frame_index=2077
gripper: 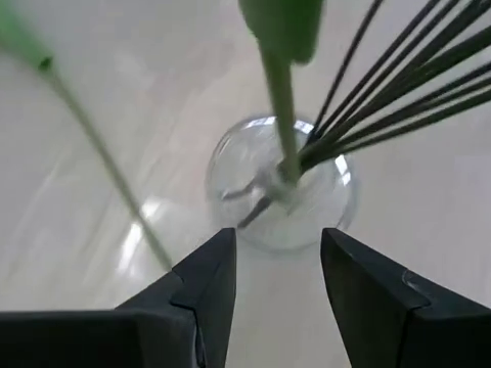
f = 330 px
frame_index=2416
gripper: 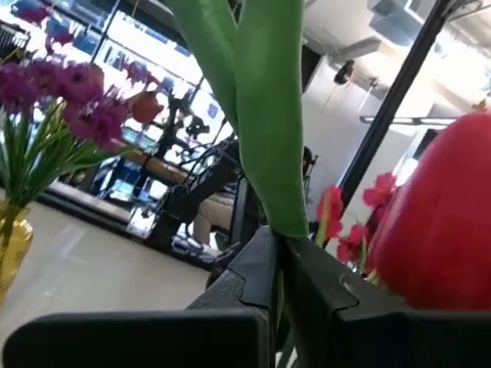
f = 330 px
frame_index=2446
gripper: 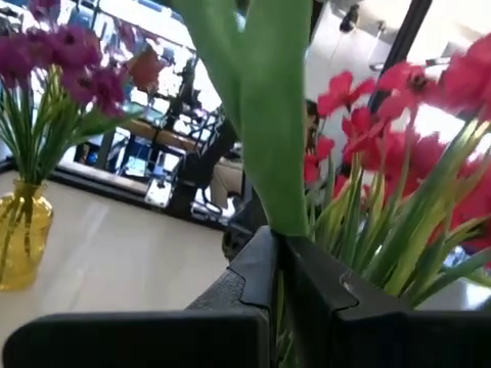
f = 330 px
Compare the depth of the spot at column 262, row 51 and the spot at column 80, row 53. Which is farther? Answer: spot at column 80, row 53
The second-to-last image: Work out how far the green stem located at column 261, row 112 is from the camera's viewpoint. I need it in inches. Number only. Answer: 3.7
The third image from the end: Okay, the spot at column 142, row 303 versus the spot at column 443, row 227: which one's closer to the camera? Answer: spot at column 142, row 303
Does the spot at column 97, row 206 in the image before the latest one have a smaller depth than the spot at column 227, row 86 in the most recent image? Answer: no
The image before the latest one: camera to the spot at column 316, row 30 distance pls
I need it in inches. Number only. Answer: 96.4
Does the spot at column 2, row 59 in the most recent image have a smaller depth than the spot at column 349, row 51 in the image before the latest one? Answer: yes
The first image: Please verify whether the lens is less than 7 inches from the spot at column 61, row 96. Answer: no
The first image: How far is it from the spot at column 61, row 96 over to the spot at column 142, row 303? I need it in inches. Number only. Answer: 8.6
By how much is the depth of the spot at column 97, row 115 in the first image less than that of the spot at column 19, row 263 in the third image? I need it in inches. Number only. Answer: 5.7
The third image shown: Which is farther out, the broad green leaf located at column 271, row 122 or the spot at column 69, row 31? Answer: spot at column 69, row 31
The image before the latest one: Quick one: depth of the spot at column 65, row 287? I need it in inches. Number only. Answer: 19.3
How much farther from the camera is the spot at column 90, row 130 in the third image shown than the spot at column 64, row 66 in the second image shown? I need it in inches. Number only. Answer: 2.3
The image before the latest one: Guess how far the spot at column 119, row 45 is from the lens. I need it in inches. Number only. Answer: 120.2
